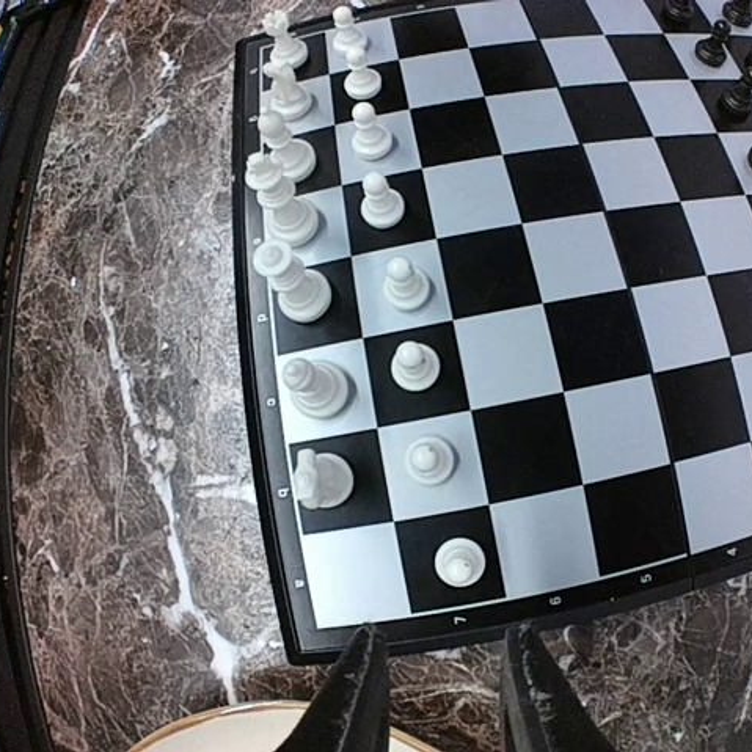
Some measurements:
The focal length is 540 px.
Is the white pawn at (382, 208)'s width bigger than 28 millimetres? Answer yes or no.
no
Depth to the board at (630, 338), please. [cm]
approx. 17.9 centimetres
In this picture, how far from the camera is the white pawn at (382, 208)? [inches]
approx. 7.2 inches
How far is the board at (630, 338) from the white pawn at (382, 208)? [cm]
approx. 9.8 centimetres
